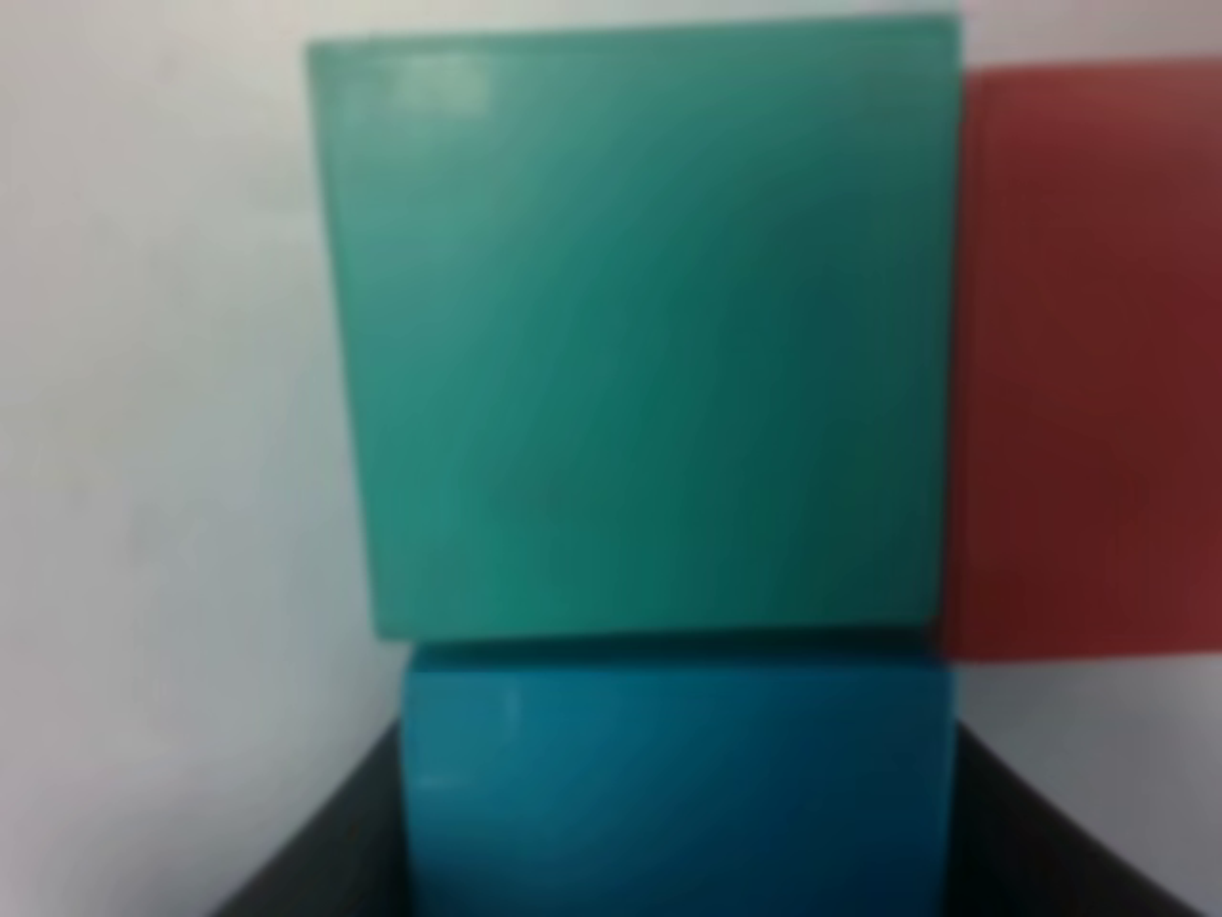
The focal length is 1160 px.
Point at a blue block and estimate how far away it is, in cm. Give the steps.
Location: (676, 782)
Edge pixels: (403, 775), (951, 775)
Size in pixels = 951 - 403 = 548 px
True size ≈ 4.2 cm
Depth = focal length * true size / size in pixels = 1160 * 4.2 / 548 = 8.9 cm
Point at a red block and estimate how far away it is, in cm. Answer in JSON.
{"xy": [1087, 363], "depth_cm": 7.6}
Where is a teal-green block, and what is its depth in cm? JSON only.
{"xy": [650, 344], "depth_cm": 7.7}
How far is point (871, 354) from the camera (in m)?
0.077
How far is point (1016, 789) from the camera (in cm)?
10.2
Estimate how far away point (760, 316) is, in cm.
7.6
